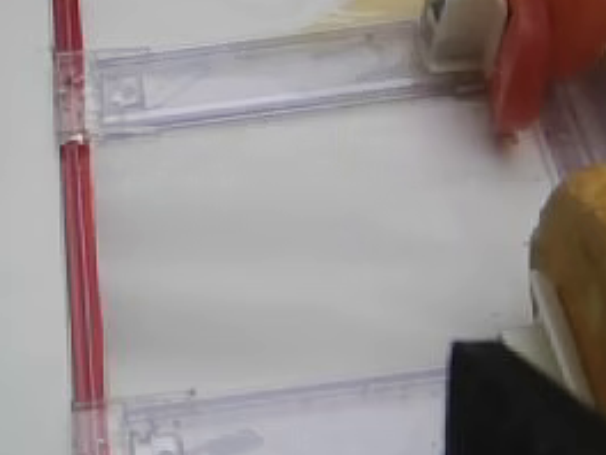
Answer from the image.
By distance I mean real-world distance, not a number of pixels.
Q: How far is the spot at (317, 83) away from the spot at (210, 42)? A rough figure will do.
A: 4 centimetres or so.
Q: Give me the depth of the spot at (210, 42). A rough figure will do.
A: That's 41 centimetres.
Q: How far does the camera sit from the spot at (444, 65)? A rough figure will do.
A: The camera is 40 centimetres from the spot at (444, 65).
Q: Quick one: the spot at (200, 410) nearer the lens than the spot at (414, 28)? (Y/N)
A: Y
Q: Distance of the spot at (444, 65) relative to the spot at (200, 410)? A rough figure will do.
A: Around 15 centimetres, point to point.
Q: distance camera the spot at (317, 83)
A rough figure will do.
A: About 41 centimetres.
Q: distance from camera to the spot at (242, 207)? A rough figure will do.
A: It's 38 centimetres away.
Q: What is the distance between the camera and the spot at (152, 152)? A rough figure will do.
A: Roughly 39 centimetres.
